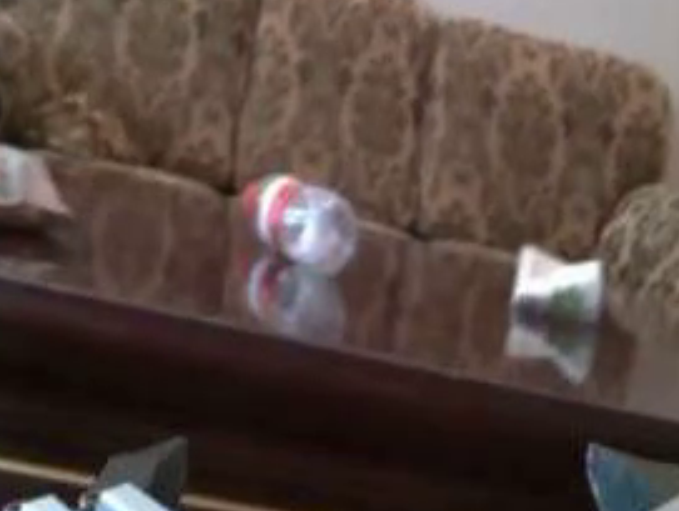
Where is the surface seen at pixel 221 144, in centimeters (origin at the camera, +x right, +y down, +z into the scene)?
(-32.8, -24.2, 230.3)

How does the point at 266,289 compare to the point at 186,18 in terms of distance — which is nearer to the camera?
the point at 266,289

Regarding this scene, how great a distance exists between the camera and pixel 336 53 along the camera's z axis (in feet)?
7.761

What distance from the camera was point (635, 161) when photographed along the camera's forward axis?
242.4 cm

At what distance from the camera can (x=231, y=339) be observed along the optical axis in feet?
1.874

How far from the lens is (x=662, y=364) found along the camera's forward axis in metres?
0.798

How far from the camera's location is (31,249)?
63.6cm

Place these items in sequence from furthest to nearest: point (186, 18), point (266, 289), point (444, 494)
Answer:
point (186, 18) → point (266, 289) → point (444, 494)

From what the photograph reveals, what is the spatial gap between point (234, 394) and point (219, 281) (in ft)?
0.392

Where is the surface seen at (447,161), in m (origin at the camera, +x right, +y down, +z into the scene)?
(0.318, -0.210, 2.362)

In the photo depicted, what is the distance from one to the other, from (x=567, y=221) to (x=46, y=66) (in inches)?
57.66

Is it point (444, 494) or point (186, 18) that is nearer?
point (444, 494)

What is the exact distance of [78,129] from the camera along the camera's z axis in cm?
188.6

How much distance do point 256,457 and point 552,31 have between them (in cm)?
234.4

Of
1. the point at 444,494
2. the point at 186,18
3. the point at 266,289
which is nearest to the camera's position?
the point at 444,494

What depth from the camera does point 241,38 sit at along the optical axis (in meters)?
2.343

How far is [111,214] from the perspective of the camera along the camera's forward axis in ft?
2.755

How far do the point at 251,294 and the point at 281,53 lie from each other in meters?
1.748

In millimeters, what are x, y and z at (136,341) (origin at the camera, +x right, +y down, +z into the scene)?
(-137, 43, 559)

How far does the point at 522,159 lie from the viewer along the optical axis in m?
2.375

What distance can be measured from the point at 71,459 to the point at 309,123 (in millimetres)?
1789

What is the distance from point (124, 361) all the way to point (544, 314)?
503mm
